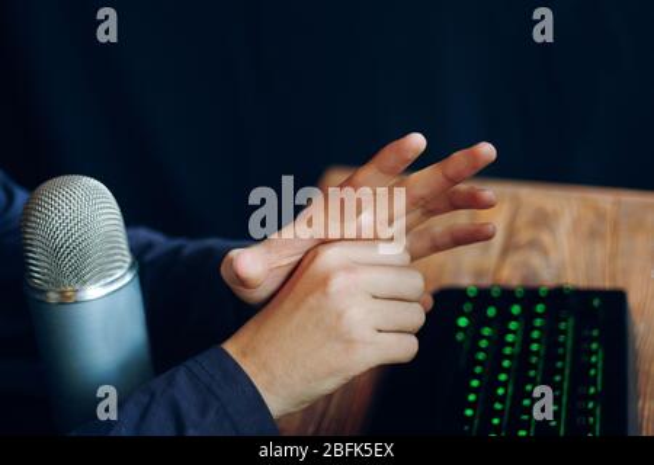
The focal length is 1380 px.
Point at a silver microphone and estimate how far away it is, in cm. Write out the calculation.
Location: (83, 295)
Opposite edges: (69, 176), (95, 417)
Size in pixels = √((95 - 69)² + (417 - 176)²) = 242 px
Physical size ≈ 19.2 cm
Depth = focal length × physical size / size in pixels = 1380 × 19.2 / 242 = 109.5 cm
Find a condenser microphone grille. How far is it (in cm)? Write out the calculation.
Location: (73, 236)
Opposite edges: (67, 176), (79, 289)
Size in pixels = √((79 - 67)² + (289 - 176)²) = 114 px
Physical size ≈ 8.9 cm
Depth = focal length × physical size / size in pixels = 1380 × 8.9 / 114 = 107.7 cm
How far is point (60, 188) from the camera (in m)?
1.086
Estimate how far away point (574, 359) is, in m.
1.218
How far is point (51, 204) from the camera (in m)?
1.074
